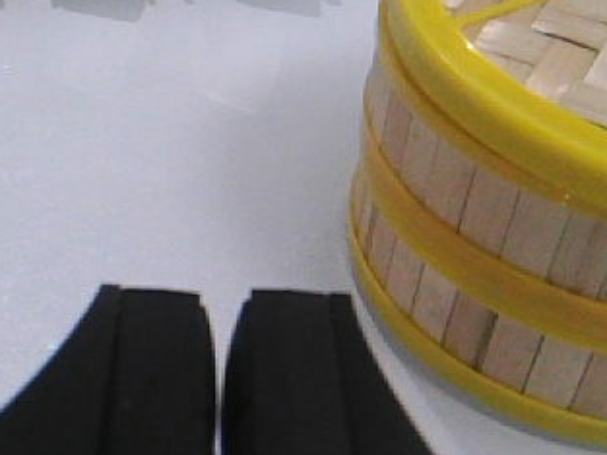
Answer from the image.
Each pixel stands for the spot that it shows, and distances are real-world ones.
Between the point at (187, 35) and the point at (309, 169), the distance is one hundred forty-two millimetres.
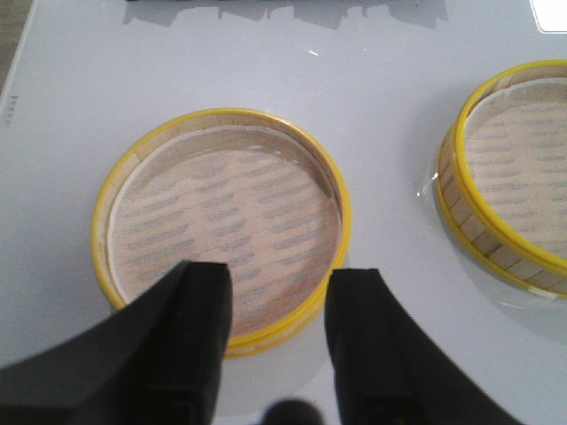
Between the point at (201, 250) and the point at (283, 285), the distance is ninety millimetres.
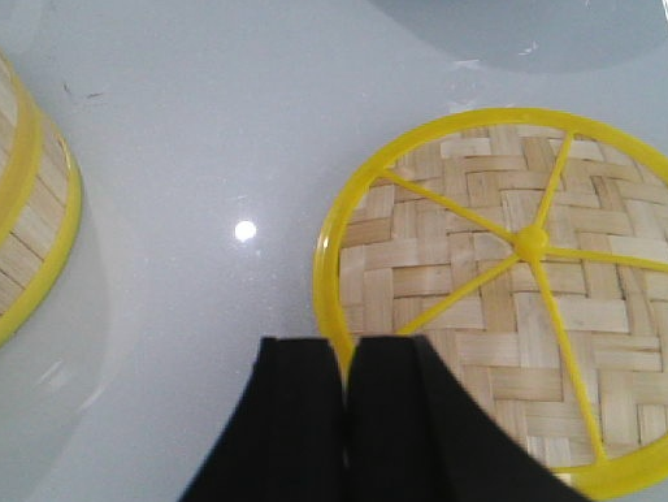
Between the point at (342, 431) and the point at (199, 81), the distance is four hundred millimetres.
